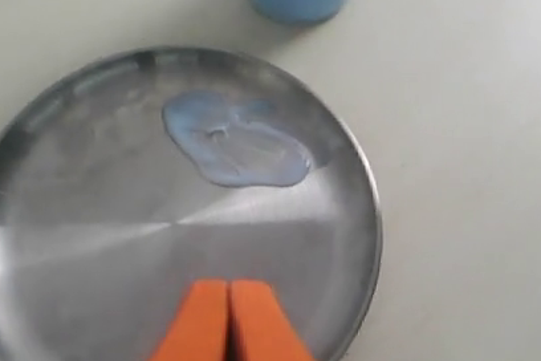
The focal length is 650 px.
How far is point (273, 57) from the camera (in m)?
0.486
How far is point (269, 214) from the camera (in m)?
0.421
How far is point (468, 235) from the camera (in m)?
0.415
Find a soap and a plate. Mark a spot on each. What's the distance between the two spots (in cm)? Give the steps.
Soap: at (238, 140), depth ≈ 44.7 cm
Plate: at (72, 242), depth ≈ 41.8 cm
Offset in the image plane ≈ 12.6 cm
Depth offset = 44.7 - 41.8 = 2.9 cm
Distance = sqrt(offset in the image plane^2 + depth offset^2) = sqrt(12.6^2 + 2.9^2) = 12.9 cm
